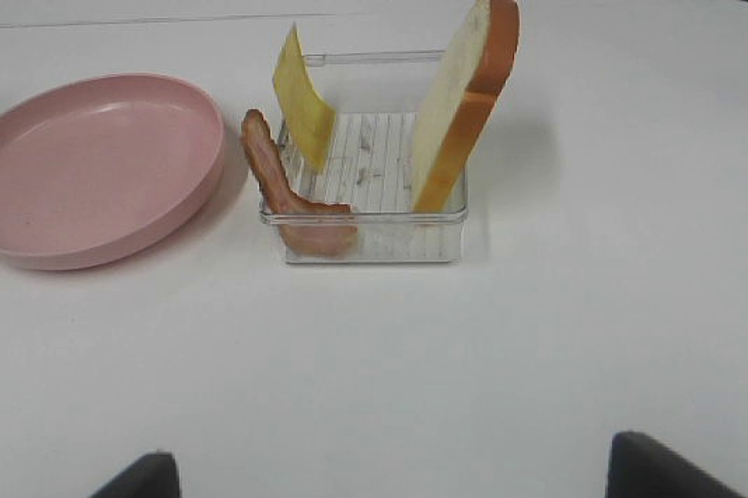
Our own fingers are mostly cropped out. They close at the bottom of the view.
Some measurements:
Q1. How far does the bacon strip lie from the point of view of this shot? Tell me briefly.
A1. Around 46.1 cm.

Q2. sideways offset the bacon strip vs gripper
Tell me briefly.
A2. Roughly 3.7 cm to the left for the bacon strip.

